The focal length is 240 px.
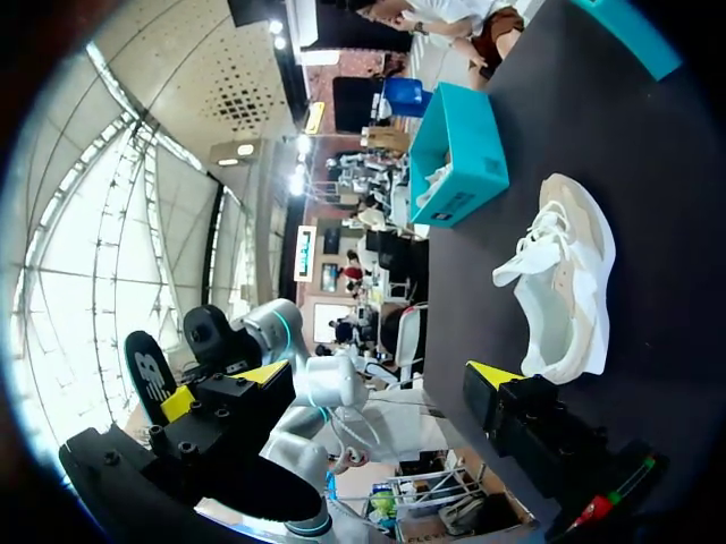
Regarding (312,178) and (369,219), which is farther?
(312,178)

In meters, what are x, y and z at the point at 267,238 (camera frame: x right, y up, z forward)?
(-3.095, 1.118, 6.058)

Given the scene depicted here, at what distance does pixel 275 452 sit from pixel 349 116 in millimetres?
6834

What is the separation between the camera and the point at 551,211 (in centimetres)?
23.7

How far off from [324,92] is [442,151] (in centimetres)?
637.2

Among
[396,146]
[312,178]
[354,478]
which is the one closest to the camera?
[354,478]

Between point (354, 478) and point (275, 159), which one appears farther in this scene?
point (275, 159)

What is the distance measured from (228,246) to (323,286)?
10.069ft

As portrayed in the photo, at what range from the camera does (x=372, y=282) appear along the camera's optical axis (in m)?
3.101

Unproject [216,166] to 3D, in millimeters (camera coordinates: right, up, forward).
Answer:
(-4497, 3123, 4932)

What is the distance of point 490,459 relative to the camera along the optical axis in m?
0.389

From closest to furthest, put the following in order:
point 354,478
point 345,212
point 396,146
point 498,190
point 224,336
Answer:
point 224,336 < point 498,190 < point 354,478 < point 396,146 < point 345,212

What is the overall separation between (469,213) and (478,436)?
1.992ft

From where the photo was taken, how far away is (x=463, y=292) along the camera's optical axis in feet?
2.210

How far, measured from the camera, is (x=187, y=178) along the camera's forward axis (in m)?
3.975

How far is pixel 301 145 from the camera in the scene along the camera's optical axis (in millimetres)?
5559

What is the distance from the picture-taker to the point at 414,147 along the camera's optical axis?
76.2 cm

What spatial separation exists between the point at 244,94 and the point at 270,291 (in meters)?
5.732

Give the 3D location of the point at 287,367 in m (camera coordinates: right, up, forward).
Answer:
(-0.043, -0.042, 0.102)

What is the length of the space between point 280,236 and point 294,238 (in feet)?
1.487

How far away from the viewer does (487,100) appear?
44.9 centimetres

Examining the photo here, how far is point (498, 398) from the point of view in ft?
0.240

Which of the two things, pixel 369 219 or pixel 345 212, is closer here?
pixel 369 219
